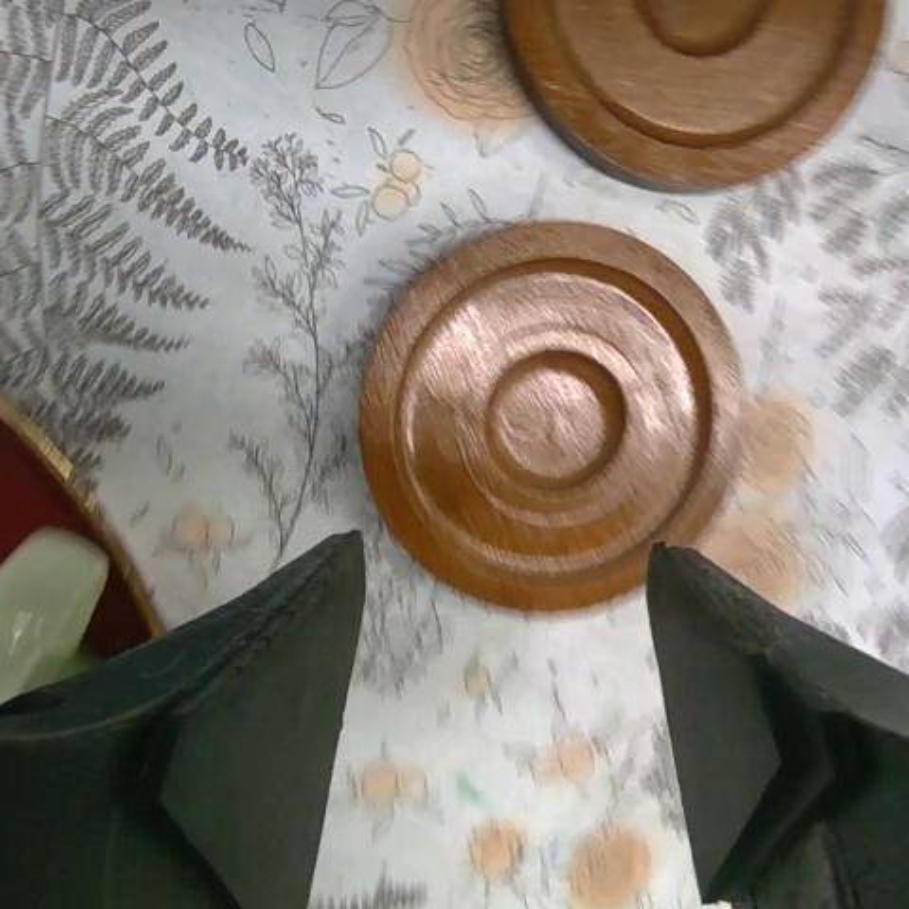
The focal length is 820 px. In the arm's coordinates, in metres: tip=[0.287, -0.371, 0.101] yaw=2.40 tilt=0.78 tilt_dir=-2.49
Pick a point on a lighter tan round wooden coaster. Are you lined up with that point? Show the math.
Lighter tan round wooden coaster: pixel (552, 383)
Spot straight below the gripper: (461, 499)
Error right in the picture: about 0.027 m
Error up in the picture: about 0.031 m
Picture right, in the arm's axes = (cos(yaw), sin(yaw)) = (cos(2.40), sin(2.40)) = (-0.737, 0.675)
Picture up, in the arm's axes = (-sin(yaw), cos(yaw)) = (-0.675, -0.737)
Move = error right * picture right + error up * picture up = 0.027 * (-0.737, 0.675) + 0.031 * (-0.675, -0.737) = (-0.041, -0.005) m
Goal = tip + move = (0.287, -0.371) + (-0.041, -0.005) = (0.246, -0.376) m
Distance to move = sqrt((-0.041)^2 + (-0.005)^2) = 0.041 m
Lined up (within 0.02 m)? 0.041 >= 0.02, so no
